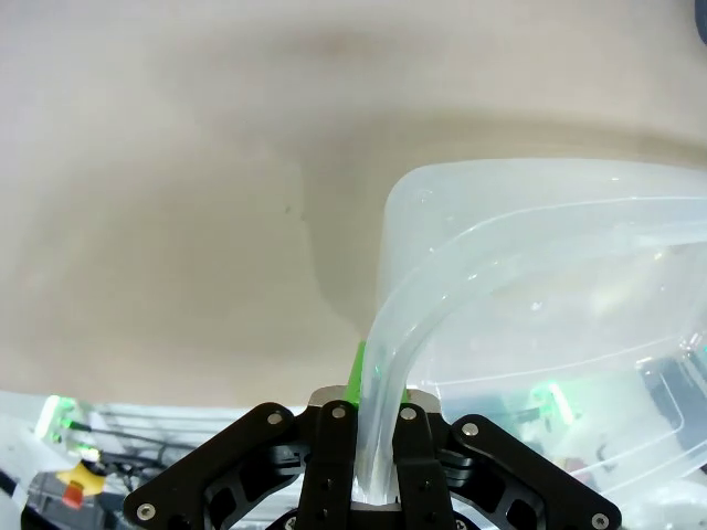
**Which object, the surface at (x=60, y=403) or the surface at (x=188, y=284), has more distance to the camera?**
That's the surface at (x=60, y=403).

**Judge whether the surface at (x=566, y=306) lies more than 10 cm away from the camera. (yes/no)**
Yes.

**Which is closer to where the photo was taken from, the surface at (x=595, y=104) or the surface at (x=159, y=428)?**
The surface at (x=595, y=104), it seems.

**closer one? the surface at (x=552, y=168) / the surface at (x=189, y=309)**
The surface at (x=552, y=168) is nearer the lens.

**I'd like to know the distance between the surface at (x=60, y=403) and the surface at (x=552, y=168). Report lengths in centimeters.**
It's about 63.2 cm.

